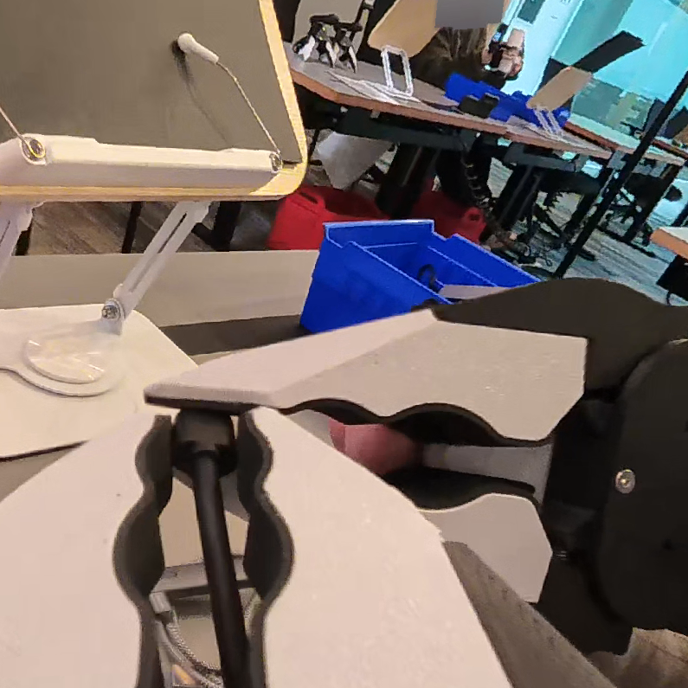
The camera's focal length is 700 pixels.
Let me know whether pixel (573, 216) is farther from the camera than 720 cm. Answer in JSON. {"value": false}
